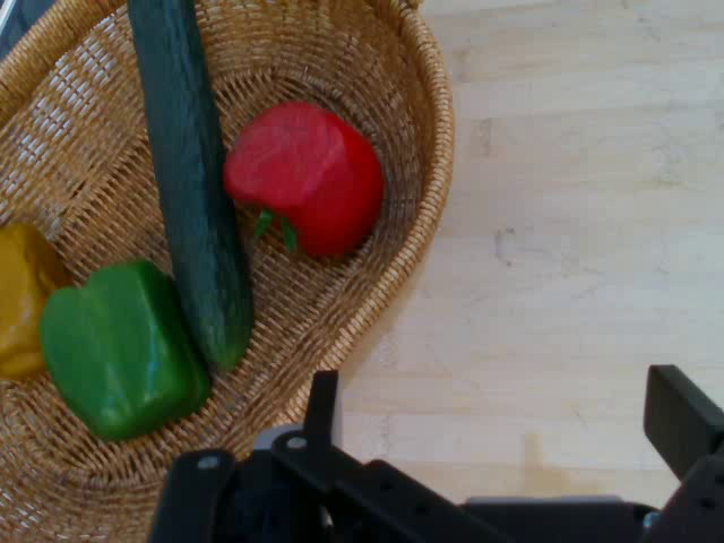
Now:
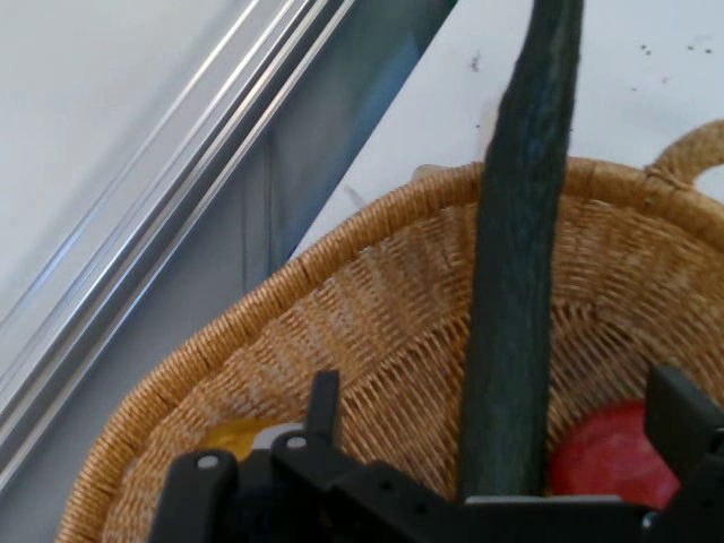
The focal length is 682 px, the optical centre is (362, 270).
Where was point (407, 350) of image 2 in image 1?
[132, 147]
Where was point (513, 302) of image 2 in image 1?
[163, 52]
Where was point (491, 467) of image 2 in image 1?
[177, 189]
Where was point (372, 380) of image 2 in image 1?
[108, 180]
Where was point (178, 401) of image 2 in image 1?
out of view
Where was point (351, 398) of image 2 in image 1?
[93, 199]
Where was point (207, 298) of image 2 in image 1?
hidden
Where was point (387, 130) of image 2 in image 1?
out of view
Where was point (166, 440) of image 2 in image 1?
out of view
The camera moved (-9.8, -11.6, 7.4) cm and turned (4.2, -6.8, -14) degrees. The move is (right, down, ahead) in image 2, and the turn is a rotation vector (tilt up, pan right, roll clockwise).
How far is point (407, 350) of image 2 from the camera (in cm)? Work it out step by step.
In image 1: (132, 147)
Lens distortion: small
With the camera's turn undone = (132, 147) rotated by (-4.2, 6.8, 14) degrees = (249, 160)
Parallax in y = 160 - 350 = -190 px
Pixels from centre = 160 - 270 = -110 px
Depth = (focal length * move down - pixels from centre * move ahead) / parallax = (682 * (-11.6) - (-110) * 7.4) / (-190) = (-7911.2 - (-814)) / (-190) = -7097.2 / (-190) = 37.4 cm
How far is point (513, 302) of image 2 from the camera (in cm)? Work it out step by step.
In image 1: (163, 52)
Lens distortion: small
With the camera's turn undone = (163, 52) rotated by (-4.2, 6.8, 14) degrees = (300, 80)
Parallax in y = 80 - 302 = -222 px
Pixels from centre = 80 - 270 = -190 px
Depth = (focal length * move down - pixels from centre * move ahead) / parallax = (682 * (-11.6) - (-190) * 7.4) / (-222) = (-7911.2 - (-1406)) / (-222) = -6505.2 / (-222) = 29.3 cm
